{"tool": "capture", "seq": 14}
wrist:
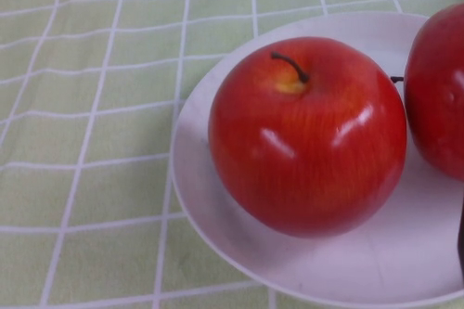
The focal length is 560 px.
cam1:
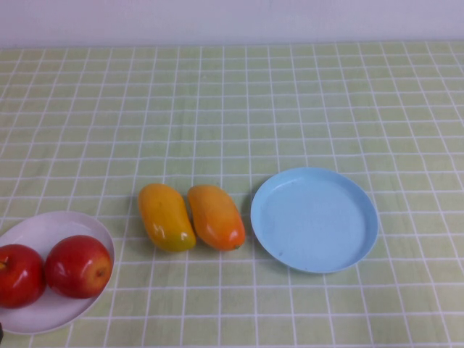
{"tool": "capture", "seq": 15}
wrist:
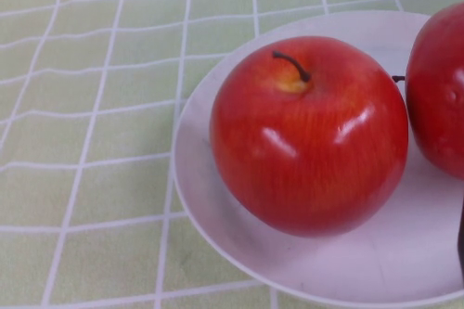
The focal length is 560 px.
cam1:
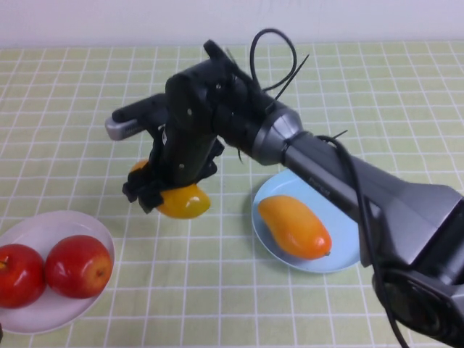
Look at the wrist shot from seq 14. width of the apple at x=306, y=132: 7.8 centimeters.
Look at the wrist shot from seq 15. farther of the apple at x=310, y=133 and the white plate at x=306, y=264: The white plate.
